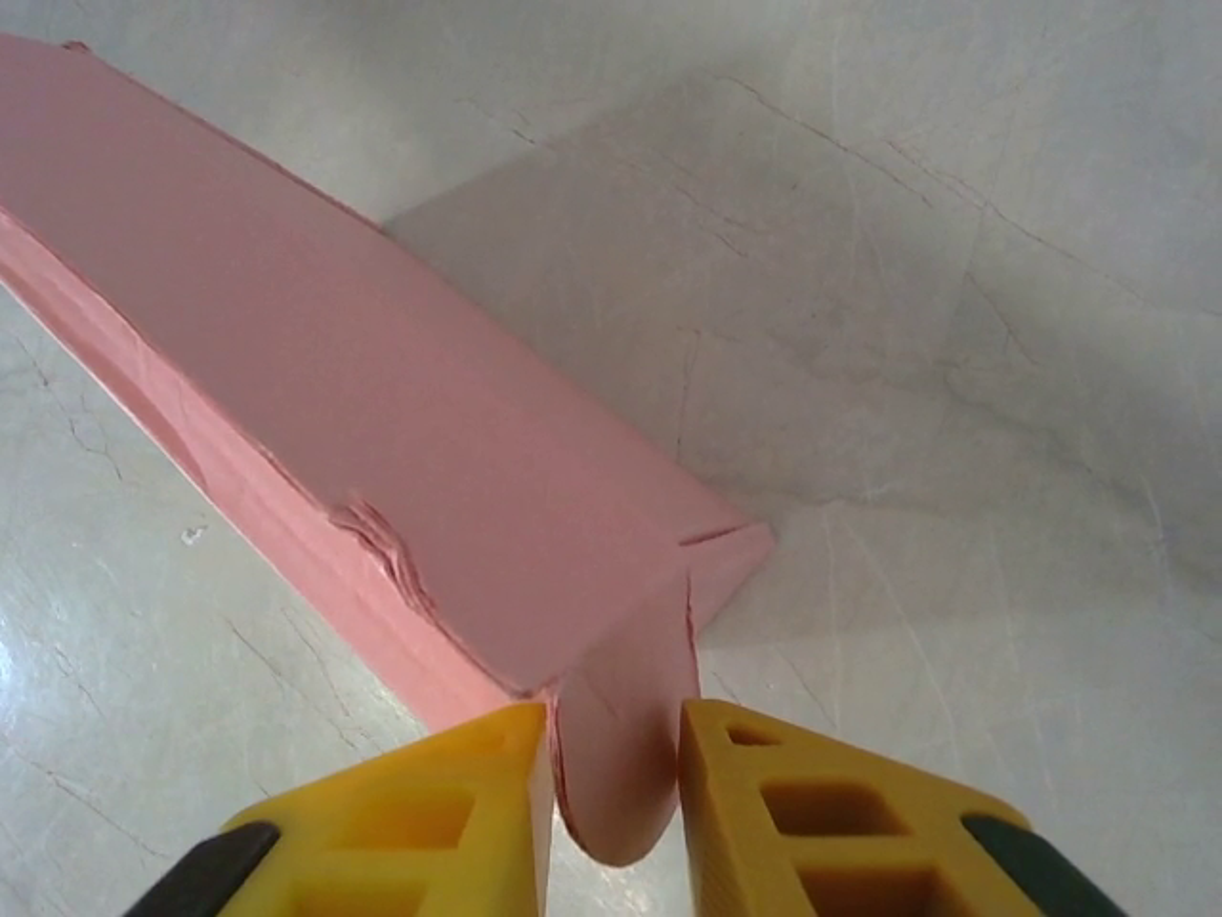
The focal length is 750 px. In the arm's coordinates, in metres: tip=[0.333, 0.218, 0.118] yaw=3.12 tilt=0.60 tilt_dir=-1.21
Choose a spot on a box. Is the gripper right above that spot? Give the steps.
Box: at (344, 421)
Where the gripper would land: (614, 744)
Error right in the picture ~ -0.037 m
Error up in the picture ~ 0.042 m
Picture right, in the arm's axes = (cos(yaw), sin(yaw)) = (cos(3.12), sin(3.12)) = (-1.000, 0.022)
Picture up, in the arm's axes = (-sin(yaw), cos(yaw)) = (-0.022, -1.000)
Move = error right * picture right + error up * picture up = -0.037 * (-1.000, 0.022) + 0.042 * (-0.022, -1.000) = (0.036, -0.043) m
New position = tip + move = (0.333, 0.218) + (0.036, -0.043) = (0.369, 0.175) m
Distance to move = sqrt(0.036**2 + (-0.043)**2) = 0.056 m
Lined up (within 0.02 m)? 0.056 >= 0.02, so no
